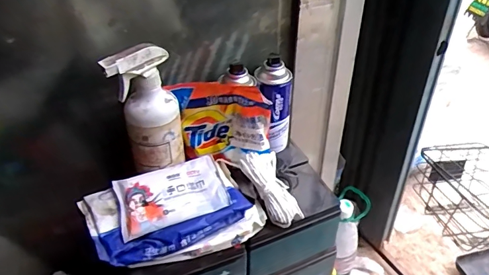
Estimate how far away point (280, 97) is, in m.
0.606
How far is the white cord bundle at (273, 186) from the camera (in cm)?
56.3
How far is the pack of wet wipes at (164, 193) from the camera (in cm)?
51.5
